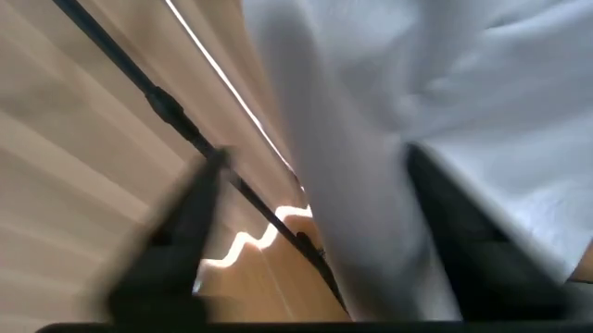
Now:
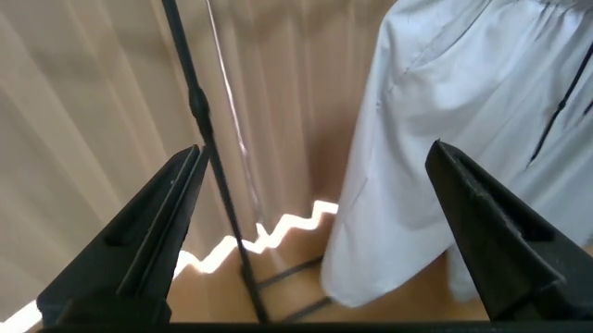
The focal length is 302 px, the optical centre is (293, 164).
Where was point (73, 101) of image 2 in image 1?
[57, 136]
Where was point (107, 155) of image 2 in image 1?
[119, 176]
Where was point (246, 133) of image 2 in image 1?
[251, 105]
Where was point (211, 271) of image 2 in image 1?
[268, 245]
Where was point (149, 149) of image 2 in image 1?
[157, 156]
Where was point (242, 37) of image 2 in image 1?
out of view
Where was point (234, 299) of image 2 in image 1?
[299, 269]
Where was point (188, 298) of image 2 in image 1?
[255, 277]
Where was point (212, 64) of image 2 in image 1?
[178, 42]
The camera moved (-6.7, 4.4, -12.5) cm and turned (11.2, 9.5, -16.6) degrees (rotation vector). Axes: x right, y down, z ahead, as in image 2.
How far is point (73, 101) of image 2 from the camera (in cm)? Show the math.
In image 1: (57, 136)
Lens distortion: small
Without the rotation = (57, 136) rotated by (-11.2, -9.5, 16.6) degrees = (-16, 111)
Disparity in x = -16 − 73 = -89 px
Pixels from centre = -16 − 293 = -309 px
Depth = (focal length × move right − pixels from centre × move ahead) / disparity = (302 × (-6.7) − (-309) × (-12.5)) / (-89) = (-2023.4 − 3862.5) / (-89) = -5885.9 / (-89) = 66.1 cm
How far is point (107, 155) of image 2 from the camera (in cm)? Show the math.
In image 1: (119, 176)
Lens distortion: small
Without the rotation = (119, 176) rotated by (-11.2, -9.5, 16.6) degrees = (38, 175)
Disparity in x = 38 − 107 = -69 px
Pixels from centre = 38 − 293 = -255 px
Depth = (focal length × move right − pixels from centre × move ahead) / disparity = (302 × (-6.7) − (-255) × (-12.5)) / (-69) = (-2023.4 − 3187.5) / (-69) = -5210.9 / (-69) = 75.5 cm
